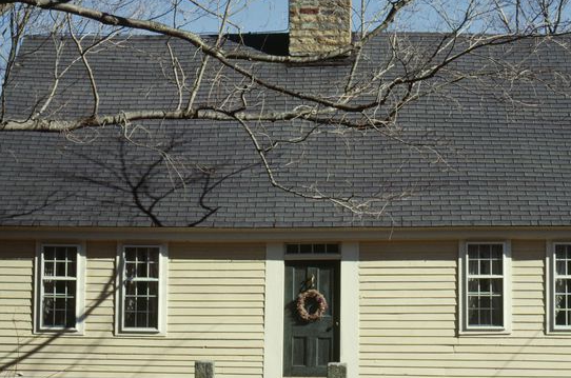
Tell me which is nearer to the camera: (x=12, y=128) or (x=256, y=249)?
(x=12, y=128)

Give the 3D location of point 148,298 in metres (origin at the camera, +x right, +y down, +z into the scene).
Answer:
(-2.29, 1.83, 17.65)

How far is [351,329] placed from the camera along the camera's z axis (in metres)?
17.3

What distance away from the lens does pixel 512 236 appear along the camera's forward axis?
1708 centimetres

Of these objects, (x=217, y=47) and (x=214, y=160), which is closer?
(x=217, y=47)

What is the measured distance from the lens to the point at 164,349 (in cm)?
1749

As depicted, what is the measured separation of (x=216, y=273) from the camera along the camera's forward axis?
57.6ft

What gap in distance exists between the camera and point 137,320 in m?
17.6

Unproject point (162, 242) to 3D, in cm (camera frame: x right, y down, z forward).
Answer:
(-204, 89, 1762)

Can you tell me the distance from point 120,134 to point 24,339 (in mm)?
3991

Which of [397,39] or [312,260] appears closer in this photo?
[397,39]

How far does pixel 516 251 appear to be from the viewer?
677 inches

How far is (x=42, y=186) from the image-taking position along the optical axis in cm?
1811

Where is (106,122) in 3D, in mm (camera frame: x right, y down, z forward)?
(-2076, -771, 12354)

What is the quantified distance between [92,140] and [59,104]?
194cm

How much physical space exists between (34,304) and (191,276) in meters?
2.67

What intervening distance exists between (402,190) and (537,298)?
110 inches

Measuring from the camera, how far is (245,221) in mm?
17211

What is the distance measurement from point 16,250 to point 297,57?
858 cm

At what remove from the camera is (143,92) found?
19.9m

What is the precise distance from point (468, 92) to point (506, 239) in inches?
140
